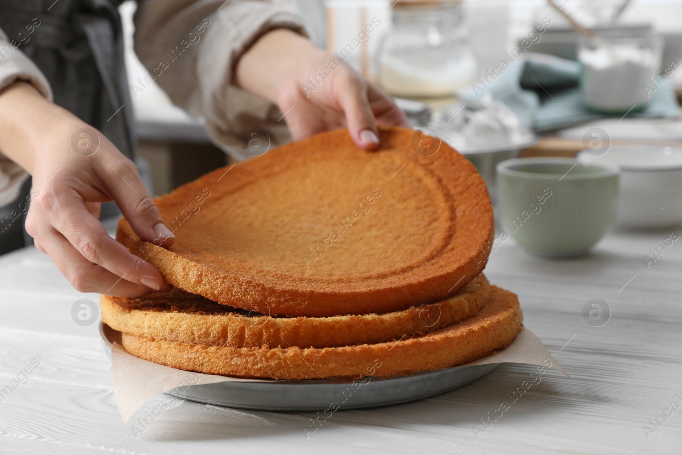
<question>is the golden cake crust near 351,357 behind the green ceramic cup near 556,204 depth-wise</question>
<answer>no</answer>
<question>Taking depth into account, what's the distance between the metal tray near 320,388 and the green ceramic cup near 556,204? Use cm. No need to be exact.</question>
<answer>38 cm</answer>
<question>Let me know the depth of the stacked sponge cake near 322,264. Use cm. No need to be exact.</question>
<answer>63 cm</answer>
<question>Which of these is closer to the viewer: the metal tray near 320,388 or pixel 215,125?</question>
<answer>the metal tray near 320,388</answer>
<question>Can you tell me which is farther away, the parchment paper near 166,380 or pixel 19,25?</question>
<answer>pixel 19,25</answer>
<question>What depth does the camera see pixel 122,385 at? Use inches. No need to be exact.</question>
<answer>22 in</answer>
